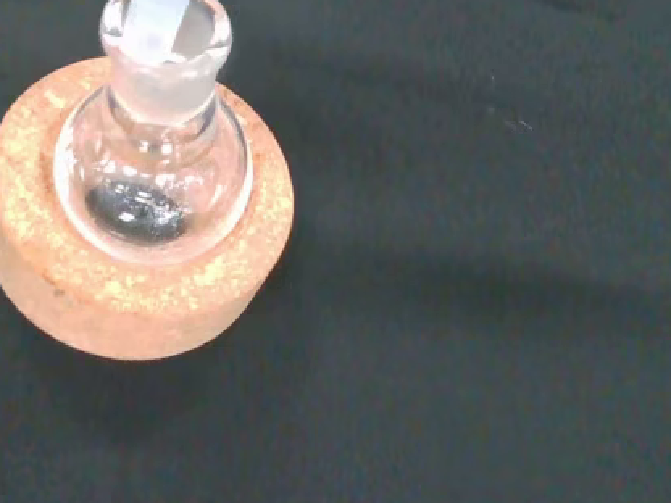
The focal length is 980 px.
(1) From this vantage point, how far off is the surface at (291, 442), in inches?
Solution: I'd say 11 inches.
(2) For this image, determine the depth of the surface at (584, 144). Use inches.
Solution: 14 inches from the camera.
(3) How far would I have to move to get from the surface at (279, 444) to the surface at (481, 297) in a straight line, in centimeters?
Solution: Roughly 8 centimeters in a straight line.
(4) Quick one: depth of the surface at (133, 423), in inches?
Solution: 10 inches or so.
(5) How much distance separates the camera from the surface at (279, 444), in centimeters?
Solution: It's 27 centimeters away.
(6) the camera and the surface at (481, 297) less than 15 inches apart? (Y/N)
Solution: Y.
